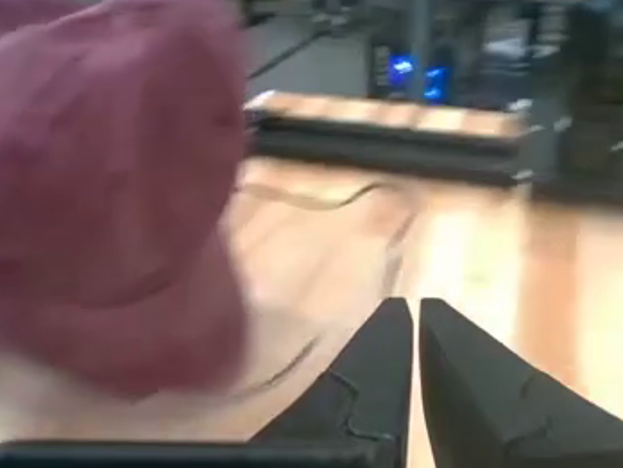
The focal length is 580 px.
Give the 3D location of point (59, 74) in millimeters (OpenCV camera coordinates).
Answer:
(-84, -54, 202)

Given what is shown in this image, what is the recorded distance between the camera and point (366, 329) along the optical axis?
0.295 feet

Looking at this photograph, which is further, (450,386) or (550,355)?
(550,355)

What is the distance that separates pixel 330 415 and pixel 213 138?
0.706 ft

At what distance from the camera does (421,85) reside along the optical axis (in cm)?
180.5

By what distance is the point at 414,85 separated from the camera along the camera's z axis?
1.813 m

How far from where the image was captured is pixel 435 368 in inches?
3.45

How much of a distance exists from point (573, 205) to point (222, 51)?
357 millimetres

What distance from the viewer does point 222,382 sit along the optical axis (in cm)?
33.7

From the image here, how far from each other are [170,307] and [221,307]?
39 mm

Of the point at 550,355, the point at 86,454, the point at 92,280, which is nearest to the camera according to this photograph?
the point at 86,454

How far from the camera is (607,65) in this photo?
416 millimetres

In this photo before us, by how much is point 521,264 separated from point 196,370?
244mm

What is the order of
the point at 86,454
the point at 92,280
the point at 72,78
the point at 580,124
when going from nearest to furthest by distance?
1. the point at 86,454
2. the point at 72,78
3. the point at 92,280
4. the point at 580,124

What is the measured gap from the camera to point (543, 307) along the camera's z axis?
0.374 m

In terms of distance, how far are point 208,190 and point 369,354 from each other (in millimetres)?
206

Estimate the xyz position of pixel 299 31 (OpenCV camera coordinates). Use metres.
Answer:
(-0.076, -1.449, 4.153)

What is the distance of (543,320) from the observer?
364 millimetres

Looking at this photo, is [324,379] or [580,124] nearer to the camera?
[324,379]

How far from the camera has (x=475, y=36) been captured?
2619mm

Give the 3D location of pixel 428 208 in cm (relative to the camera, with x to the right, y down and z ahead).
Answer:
(10.2, -2.2, 49.6)

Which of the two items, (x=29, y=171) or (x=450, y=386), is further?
(x=29, y=171)

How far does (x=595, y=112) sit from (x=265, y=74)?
9.840 ft
